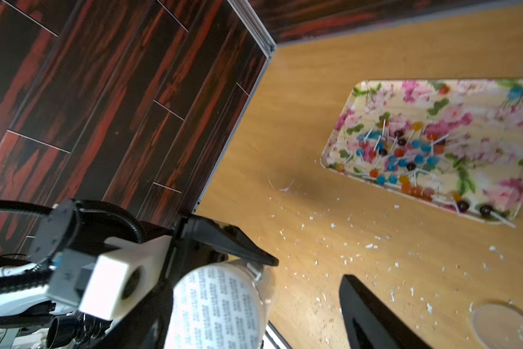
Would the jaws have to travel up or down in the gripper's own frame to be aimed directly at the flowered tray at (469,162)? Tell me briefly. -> It's down in the gripper's frame.
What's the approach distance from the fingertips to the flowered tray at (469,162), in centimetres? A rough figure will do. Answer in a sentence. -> Depth-wise, along the approach, the flowered tray at (469,162) lies in front of the fingers by 23 centimetres.
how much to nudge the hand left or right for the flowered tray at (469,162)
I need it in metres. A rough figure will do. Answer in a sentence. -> The sideways correction needed to align the end effector with the flowered tray at (469,162) is 0.34 metres to the right.
